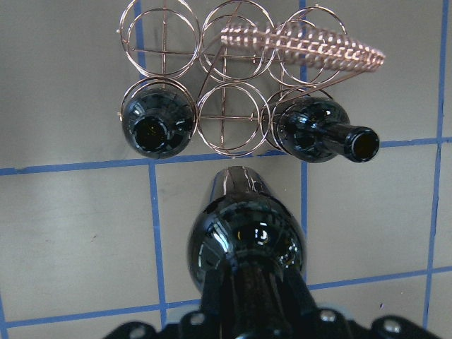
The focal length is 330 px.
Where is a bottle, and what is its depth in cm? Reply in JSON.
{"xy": [157, 116], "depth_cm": 23.0}
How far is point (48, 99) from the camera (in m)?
0.451
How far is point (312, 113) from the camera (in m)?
0.337
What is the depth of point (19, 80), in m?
0.442
